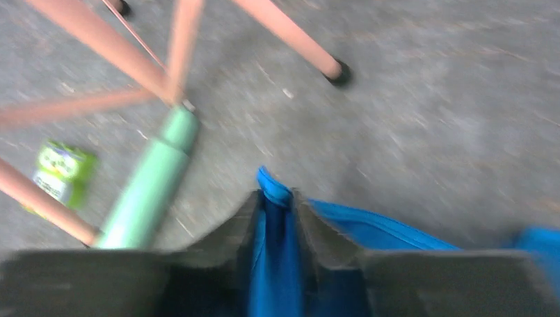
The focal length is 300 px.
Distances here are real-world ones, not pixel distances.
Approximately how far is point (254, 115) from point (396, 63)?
130 millimetres

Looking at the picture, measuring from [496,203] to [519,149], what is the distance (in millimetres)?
44

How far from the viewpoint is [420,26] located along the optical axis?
0.261 m

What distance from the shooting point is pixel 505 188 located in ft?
0.706

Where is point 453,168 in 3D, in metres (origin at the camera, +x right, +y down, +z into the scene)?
(0.131, 0.008, 0.226)

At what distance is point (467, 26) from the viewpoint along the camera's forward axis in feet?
0.826

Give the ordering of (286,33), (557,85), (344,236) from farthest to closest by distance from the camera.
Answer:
(557,85) → (286,33) → (344,236)

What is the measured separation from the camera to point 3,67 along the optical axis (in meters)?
0.366

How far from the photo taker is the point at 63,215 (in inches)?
8.40

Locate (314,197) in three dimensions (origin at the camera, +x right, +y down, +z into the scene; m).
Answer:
(0.028, 0.032, 0.243)

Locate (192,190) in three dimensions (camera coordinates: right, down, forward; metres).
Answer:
(-0.079, 0.029, 0.269)

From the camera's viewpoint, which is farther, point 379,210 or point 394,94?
point 394,94

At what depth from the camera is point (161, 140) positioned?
257mm

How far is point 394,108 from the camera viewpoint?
9.74 inches

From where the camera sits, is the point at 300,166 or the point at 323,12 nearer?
the point at 300,166

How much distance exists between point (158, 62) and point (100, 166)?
121mm

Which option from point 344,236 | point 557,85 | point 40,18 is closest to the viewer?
point 344,236

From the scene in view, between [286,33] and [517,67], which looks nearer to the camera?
[286,33]

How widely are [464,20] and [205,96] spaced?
0.778ft

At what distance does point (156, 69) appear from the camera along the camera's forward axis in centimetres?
23.3

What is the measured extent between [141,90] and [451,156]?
25.4cm

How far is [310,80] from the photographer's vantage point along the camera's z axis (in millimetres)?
271

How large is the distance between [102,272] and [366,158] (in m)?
0.229
